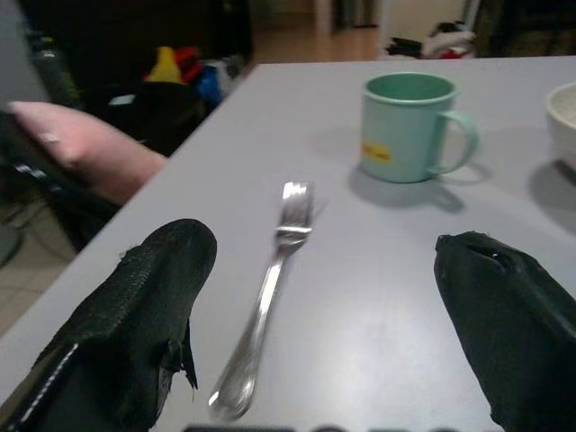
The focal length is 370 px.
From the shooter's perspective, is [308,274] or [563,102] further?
[563,102]

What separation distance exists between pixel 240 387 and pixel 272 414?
0.02 m

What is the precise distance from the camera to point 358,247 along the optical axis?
27.6 centimetres

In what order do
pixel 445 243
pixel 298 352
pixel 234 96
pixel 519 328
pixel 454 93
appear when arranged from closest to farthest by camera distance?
pixel 519 328
pixel 445 243
pixel 298 352
pixel 454 93
pixel 234 96

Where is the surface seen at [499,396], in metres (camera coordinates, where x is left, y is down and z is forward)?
(-0.042, 0.036, 0.074)

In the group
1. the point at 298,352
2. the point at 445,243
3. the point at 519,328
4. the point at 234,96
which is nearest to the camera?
the point at 519,328

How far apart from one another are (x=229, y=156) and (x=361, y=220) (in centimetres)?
18.5

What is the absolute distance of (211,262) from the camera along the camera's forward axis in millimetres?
106

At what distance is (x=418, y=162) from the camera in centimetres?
32.7

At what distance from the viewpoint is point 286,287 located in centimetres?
25.2

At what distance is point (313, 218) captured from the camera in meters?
0.31

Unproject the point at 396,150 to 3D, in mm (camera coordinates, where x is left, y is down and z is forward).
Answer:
(-93, -60, 326)

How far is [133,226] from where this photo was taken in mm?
328

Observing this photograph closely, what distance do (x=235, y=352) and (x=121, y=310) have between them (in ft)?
0.55

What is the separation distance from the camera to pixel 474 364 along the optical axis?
3.30 inches

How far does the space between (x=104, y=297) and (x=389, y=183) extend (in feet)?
1.00

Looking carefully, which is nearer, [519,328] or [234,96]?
[519,328]

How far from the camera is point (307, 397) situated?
0.19 metres

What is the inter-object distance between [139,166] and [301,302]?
570mm

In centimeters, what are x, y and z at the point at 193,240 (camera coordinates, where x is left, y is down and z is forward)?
(2.4, 0.6, 8.9)

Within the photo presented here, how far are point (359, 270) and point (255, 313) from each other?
7.8 centimetres

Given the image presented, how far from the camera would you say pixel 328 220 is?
0.994 ft

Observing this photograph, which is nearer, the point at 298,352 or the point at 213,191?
the point at 298,352
